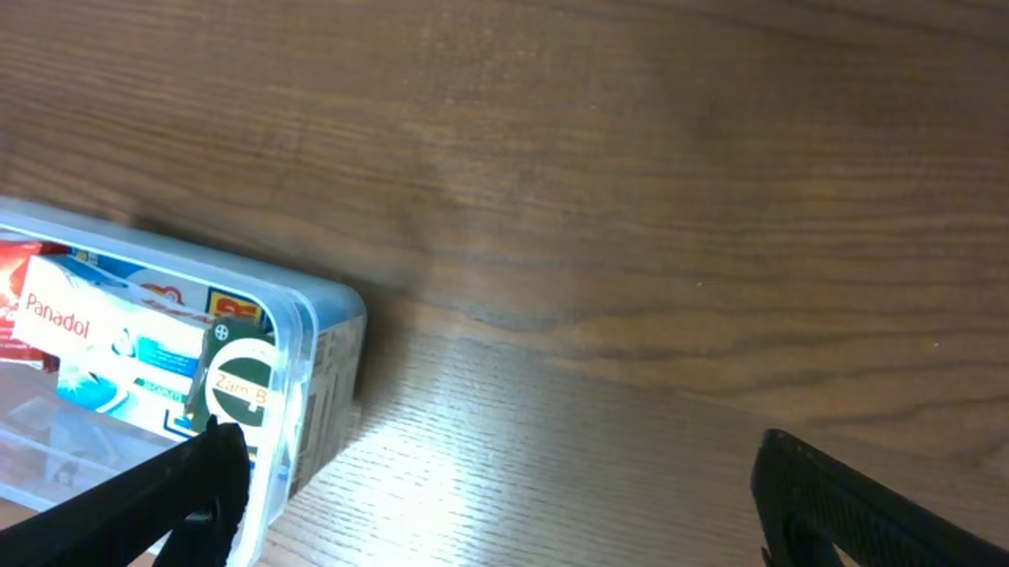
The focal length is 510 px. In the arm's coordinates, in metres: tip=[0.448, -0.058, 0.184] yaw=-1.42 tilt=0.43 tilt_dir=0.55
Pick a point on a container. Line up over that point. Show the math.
Container: at (68, 448)
Going straight down, the gripper lands at: (561, 331)
Offset right in the image ~ -0.309 m
Offset up in the image ~ -0.082 m
Image right, in the arm's axes = (cos(yaw), sin(yaw)) = (cos(-1.42), sin(-1.42)) = (0.150, -0.989)
Image up, in the arm's axes = (-sin(yaw), cos(yaw)) = (0.989, 0.150)
Move = offset right * image right + offset up * image up = -0.309 * (0.150, -0.989) + (-0.082) * (0.989, 0.150) = (-0.127, 0.293) m
Target = tip + move = (0.448, -0.058) + (-0.127, 0.293) = (0.321, 0.235) m
Distance to move = sqrt((-0.127)**2 + 0.293**2) = 0.319 m
Lined up before the move (within 0.02 m)? 0.319 >= 0.02, so no
